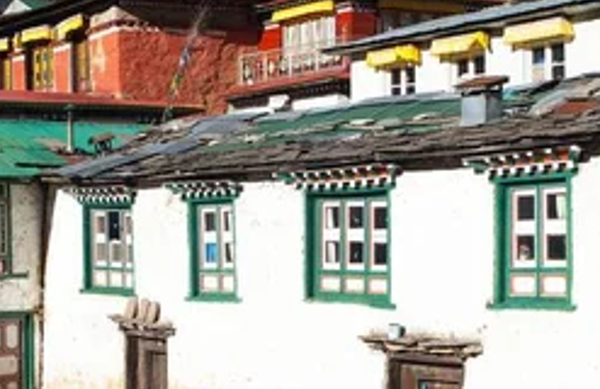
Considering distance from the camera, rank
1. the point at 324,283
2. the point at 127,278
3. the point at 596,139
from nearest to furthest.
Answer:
the point at 596,139, the point at 324,283, the point at 127,278

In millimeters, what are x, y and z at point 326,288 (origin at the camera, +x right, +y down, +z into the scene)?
(383, 1345, 18897)

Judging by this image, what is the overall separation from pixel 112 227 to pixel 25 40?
61.1 ft

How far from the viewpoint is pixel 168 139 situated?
24.4m

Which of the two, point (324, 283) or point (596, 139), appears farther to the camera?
point (324, 283)

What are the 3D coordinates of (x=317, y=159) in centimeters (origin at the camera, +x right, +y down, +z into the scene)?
(24, -49, 1833)

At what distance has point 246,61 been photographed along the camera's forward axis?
3785 cm

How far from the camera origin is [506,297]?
1640 centimetres

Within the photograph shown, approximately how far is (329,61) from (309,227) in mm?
18085

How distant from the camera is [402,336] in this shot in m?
17.4

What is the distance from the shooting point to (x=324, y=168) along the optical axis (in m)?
18.4

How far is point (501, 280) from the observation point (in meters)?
16.4

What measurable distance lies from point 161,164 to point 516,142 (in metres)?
7.34

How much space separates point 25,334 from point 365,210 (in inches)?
345

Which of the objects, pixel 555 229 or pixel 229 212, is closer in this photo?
pixel 555 229

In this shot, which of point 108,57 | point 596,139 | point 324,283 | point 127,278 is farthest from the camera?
point 108,57

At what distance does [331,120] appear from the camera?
2146 centimetres

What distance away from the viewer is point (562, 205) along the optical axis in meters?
15.9

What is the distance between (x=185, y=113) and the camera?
32814 millimetres

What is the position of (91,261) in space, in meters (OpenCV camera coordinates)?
(-3.72, 1.19, 23.26)

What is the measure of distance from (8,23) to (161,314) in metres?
21.4

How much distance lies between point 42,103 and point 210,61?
9.71 meters

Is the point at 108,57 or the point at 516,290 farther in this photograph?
the point at 108,57
